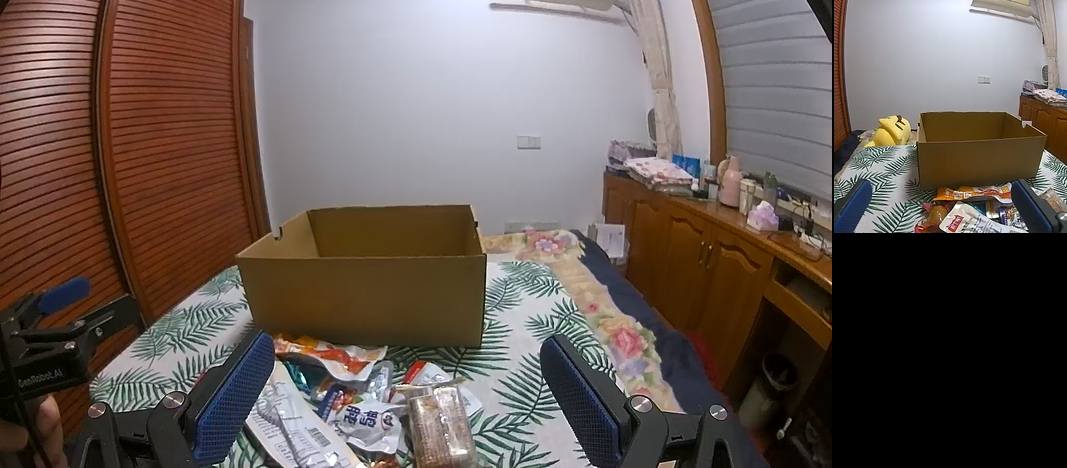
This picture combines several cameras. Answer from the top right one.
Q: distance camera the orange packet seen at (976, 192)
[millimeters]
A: That's 304 mm.
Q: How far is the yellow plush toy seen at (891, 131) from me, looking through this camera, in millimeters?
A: 1010 mm or so.
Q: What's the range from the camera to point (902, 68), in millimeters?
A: Depth: 2028 mm.
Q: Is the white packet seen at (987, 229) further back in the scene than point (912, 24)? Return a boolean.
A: false
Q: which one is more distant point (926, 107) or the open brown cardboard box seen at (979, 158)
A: Point (926, 107) is further.
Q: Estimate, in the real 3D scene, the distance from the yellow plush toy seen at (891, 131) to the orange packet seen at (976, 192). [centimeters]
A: Somewhere around 82.8 cm.
